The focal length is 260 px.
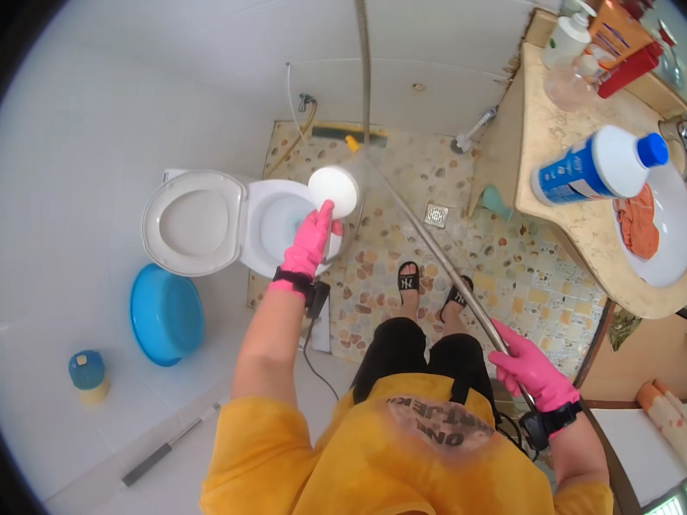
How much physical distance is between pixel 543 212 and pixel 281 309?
1.483ft

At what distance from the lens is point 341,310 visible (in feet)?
4.28

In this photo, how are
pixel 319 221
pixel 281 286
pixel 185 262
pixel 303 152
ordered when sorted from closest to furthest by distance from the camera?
pixel 281 286 < pixel 319 221 < pixel 185 262 < pixel 303 152

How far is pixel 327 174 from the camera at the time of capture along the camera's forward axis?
0.43 m

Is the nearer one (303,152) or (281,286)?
(281,286)

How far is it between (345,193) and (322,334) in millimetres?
1044

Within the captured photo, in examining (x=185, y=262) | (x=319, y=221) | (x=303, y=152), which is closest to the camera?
(x=319, y=221)

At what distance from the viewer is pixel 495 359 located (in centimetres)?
34.6

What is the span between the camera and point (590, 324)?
88.1cm

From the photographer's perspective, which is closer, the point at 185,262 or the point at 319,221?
the point at 319,221

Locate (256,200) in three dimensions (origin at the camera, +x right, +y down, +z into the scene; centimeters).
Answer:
(-33.8, -22.0, 97.2)

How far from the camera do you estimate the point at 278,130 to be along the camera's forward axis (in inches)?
51.24

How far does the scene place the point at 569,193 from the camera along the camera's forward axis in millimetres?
228

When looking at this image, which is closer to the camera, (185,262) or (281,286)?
(281,286)

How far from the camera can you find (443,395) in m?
0.35

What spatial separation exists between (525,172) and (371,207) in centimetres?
88.1

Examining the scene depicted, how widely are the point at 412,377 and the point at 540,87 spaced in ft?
1.93

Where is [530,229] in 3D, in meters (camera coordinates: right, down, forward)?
(0.827, -0.138, 0.957)

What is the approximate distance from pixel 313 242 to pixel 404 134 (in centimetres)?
89.5

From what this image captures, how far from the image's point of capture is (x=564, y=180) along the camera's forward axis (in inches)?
8.71

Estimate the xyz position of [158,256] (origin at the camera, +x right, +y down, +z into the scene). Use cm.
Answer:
(-57.8, -1.0, 67.5)

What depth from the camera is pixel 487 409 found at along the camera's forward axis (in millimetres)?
342

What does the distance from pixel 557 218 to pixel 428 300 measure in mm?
879
